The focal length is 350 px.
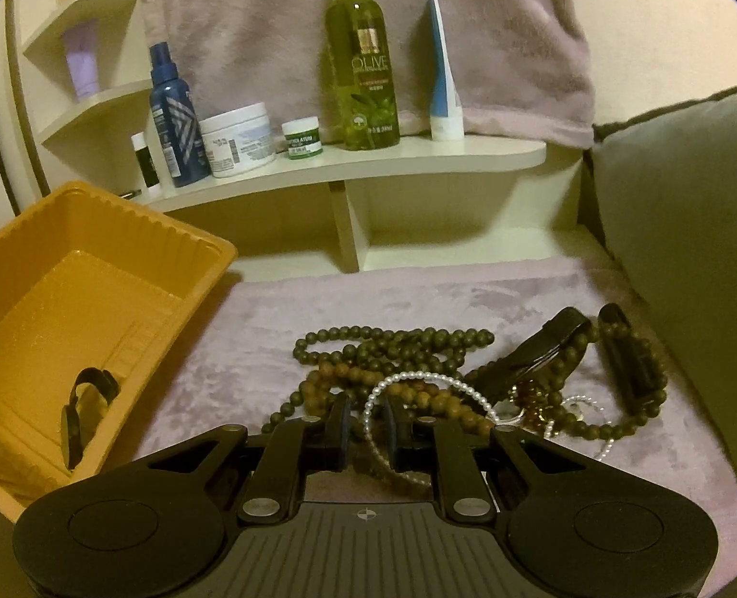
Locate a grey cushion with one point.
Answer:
(679, 216)

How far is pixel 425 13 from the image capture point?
23.0 cm

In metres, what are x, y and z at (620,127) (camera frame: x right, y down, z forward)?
(0.225, -0.157, 0.238)

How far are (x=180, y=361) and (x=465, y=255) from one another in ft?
0.827

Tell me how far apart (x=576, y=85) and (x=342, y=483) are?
0.348m

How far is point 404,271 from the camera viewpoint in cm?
29.3

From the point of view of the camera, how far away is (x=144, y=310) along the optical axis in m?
0.274

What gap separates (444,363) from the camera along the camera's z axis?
0.632ft

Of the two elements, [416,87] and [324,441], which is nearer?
[324,441]

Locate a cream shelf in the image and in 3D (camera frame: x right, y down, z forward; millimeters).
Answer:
[415, 158], at (33, -99, 239)

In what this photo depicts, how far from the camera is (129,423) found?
190mm

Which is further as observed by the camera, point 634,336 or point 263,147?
point 263,147

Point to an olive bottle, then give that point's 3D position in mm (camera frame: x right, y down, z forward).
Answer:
(362, 72), at (-4, -172, 234)

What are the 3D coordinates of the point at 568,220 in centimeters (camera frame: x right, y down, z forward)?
(20.8, -8.4, 33.1)

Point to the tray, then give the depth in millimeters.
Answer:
(209, 247), 285 millimeters

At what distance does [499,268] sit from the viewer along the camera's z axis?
0.280 metres

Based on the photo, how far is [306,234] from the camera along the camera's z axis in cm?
38.3

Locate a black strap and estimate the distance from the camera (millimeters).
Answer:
[545, 341], 156 millimeters

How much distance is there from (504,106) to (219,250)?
0.902ft

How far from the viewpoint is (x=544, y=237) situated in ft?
1.069

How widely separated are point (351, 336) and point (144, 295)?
0.665ft

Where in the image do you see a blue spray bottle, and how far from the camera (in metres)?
[173,120], 0.266 metres

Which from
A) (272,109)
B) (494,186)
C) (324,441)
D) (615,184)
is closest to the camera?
(324,441)
